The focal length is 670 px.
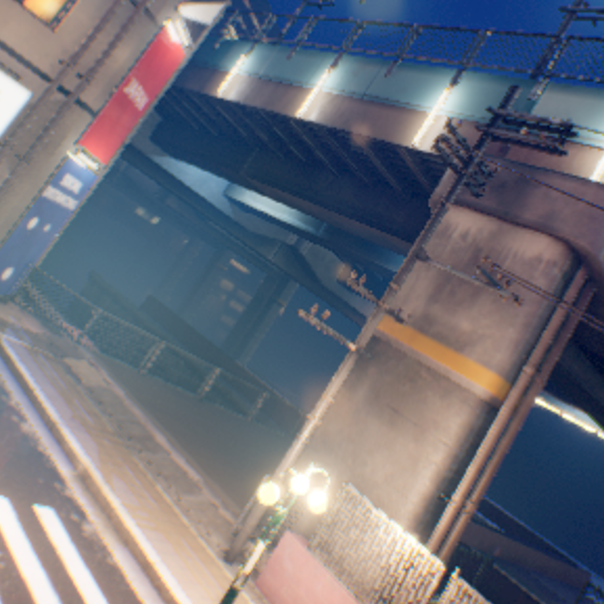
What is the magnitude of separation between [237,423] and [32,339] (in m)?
7.56

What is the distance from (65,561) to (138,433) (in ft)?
19.5

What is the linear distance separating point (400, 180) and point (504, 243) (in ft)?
26.0

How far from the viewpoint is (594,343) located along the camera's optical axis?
14493 mm

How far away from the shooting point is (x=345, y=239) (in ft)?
97.8

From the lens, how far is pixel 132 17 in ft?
55.4

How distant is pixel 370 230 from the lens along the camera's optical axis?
72.6ft

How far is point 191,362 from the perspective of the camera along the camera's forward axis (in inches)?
1248

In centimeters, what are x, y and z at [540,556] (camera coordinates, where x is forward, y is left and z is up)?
(3362, -1170, -1214)

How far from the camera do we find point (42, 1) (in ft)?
53.8

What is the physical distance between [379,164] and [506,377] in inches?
364

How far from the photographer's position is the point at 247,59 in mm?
23960

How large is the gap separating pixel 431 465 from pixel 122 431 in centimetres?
680

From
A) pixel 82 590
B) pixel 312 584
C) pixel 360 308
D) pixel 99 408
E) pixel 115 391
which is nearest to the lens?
pixel 82 590

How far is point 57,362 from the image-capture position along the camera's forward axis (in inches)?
687

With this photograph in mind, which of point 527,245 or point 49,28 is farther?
point 49,28

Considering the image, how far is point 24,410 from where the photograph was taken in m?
13.6

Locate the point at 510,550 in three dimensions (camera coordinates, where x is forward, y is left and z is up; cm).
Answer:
(3135, -957, -1101)

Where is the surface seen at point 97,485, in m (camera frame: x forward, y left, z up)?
(11.94, 3.35, -2.95)

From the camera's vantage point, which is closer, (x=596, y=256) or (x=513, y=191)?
(x=596, y=256)

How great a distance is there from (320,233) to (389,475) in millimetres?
19380

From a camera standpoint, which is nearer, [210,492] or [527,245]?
[527,245]

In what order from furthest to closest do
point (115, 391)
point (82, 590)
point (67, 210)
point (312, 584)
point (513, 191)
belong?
point (67, 210), point (115, 391), point (513, 191), point (312, 584), point (82, 590)
